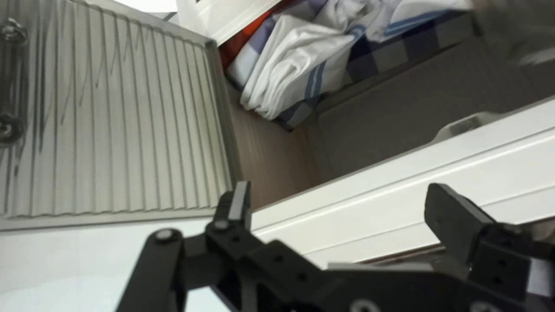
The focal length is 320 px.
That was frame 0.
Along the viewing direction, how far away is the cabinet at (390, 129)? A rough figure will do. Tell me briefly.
About 21 inches.
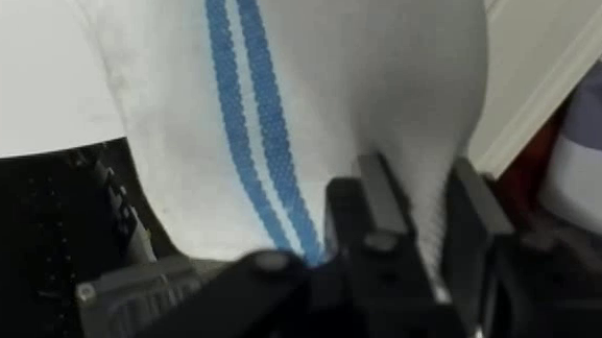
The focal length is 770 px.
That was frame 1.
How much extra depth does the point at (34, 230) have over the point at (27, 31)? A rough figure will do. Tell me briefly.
53 inches behind.
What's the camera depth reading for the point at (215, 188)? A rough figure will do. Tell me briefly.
It's about 7 inches away.
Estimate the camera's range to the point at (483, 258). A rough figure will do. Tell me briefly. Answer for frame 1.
It's roughly 6 inches from the lens.
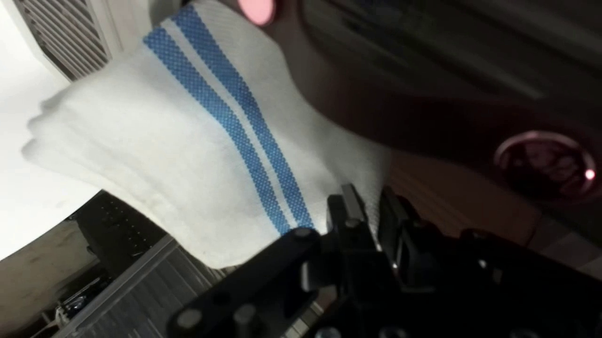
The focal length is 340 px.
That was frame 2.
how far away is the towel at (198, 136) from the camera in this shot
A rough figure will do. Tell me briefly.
Close to 7 inches.
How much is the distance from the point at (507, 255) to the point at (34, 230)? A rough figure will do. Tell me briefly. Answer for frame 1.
Roughly 77 inches in a straight line.
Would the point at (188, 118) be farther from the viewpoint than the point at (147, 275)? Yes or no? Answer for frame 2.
No.
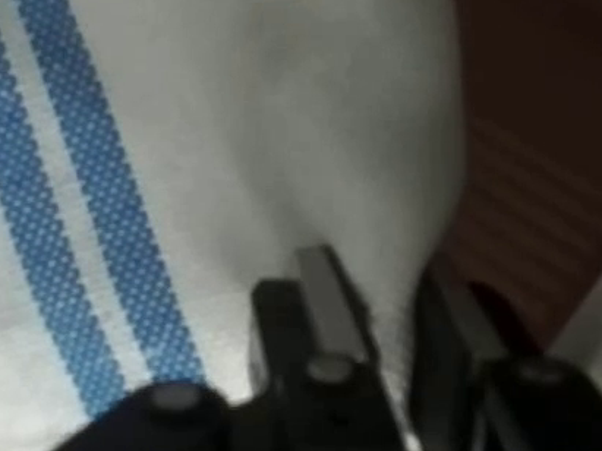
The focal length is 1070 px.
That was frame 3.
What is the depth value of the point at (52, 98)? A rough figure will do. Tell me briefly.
7 inches from the camera.
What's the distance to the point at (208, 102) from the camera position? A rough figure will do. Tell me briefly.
Close to 7 inches.
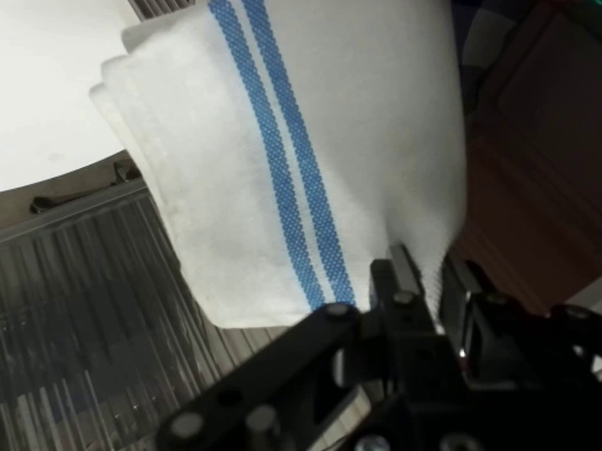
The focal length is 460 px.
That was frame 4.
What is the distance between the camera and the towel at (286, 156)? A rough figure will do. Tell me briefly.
The camera is 7 inches from the towel at (286, 156).
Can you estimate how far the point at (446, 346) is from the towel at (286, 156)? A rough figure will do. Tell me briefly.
roughly 4 inches
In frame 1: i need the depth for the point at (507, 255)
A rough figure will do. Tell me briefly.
About 5 inches.
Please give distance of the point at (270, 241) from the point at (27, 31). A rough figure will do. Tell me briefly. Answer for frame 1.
I'd say 19 inches.
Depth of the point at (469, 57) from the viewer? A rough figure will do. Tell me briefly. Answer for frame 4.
Estimated at 14 inches.
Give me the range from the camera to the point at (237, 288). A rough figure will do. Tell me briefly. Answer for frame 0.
The camera is 4 inches from the point at (237, 288).
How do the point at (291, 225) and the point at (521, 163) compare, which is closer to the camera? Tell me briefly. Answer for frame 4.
the point at (291, 225)
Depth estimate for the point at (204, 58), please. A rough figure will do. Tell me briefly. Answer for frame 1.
About 7 inches from the camera.
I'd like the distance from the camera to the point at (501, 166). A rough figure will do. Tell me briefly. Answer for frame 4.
17 inches.
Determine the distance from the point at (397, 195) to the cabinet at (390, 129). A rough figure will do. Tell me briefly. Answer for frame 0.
Looks like 13 inches.
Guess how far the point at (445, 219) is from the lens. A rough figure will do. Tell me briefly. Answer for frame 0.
About 6 inches.
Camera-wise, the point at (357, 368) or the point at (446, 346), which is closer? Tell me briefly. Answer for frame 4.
the point at (446, 346)
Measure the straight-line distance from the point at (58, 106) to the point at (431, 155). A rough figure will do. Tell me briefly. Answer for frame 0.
That's roughly 10 inches.
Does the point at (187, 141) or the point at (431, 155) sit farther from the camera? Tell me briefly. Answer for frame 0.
My answer is the point at (187, 141).
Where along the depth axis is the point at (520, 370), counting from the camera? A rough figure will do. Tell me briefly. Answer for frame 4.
Its depth is about 4 inches.
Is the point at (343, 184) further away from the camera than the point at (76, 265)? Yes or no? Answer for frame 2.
No.
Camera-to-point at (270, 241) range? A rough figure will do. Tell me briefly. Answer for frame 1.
The camera is 7 inches from the point at (270, 241).
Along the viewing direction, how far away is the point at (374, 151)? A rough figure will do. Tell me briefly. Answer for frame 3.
Roughly 7 inches from the viewpoint.
